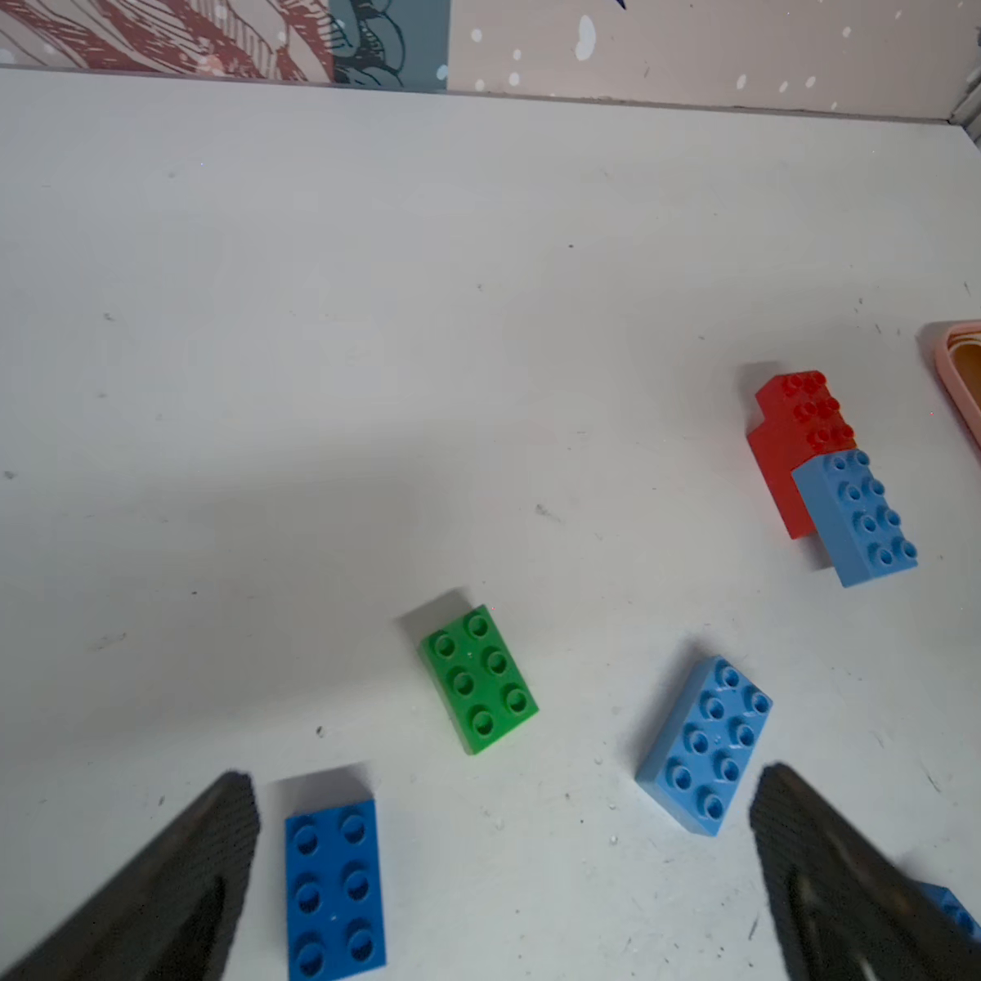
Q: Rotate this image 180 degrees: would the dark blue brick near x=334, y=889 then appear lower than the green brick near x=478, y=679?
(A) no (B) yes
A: A
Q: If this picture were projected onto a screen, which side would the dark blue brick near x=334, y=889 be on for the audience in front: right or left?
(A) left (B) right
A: A
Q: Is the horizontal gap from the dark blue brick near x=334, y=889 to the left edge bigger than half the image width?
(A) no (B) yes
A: A
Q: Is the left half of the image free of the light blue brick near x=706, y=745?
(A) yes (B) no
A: A
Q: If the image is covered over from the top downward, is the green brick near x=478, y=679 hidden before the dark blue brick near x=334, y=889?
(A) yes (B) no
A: A
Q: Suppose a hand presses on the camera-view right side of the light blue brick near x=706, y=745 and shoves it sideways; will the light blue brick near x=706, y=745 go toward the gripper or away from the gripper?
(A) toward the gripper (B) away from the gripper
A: A
